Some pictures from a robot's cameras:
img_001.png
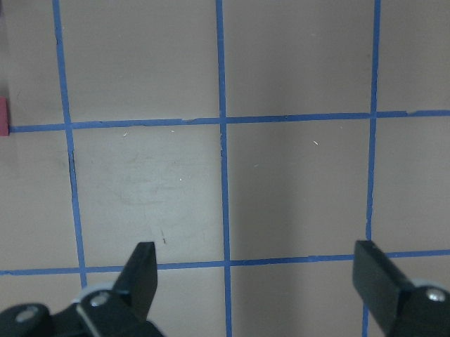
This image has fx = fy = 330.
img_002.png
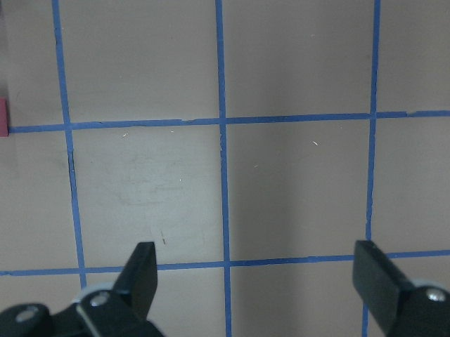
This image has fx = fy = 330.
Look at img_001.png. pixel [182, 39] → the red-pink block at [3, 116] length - 297 millimetres
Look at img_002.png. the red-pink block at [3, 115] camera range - 499 millimetres
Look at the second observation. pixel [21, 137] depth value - 511 millimetres
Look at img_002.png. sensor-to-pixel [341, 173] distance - 541 millimetres
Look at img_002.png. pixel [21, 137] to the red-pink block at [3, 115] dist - 39 millimetres
